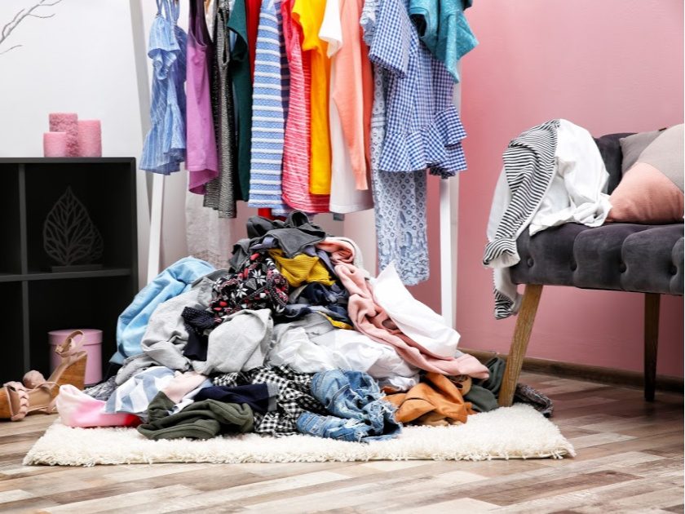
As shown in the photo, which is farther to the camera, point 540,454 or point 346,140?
point 346,140

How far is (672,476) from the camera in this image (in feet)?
6.32

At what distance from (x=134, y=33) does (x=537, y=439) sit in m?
2.33

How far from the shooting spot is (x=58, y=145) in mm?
3188

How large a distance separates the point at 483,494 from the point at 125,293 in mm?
1867

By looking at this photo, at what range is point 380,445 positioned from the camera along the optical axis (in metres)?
2.12

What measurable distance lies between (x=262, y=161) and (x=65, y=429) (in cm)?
105

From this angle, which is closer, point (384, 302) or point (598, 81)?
point (384, 302)

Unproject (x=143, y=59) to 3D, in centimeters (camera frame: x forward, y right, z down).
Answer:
(369, -76, -75)

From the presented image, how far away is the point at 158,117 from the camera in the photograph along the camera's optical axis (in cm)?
315

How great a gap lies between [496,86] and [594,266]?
136 centimetres

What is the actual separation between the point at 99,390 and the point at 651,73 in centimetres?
191

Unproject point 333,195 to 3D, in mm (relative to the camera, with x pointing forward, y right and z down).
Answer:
(3029, -27, -193)

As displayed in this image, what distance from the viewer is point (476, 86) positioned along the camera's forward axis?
11.9 feet

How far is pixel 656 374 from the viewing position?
2.99 m

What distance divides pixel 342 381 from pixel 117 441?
1.77 ft

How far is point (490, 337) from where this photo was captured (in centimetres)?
359

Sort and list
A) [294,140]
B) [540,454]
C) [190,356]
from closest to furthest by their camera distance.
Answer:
[540,454], [190,356], [294,140]

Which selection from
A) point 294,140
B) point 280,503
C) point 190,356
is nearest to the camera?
point 280,503

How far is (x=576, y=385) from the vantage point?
3092 mm

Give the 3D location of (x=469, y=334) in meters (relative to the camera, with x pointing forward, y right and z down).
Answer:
(3.68, 0.48, 0.30)

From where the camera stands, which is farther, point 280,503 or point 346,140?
point 346,140

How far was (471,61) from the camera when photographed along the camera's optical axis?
3.65 metres
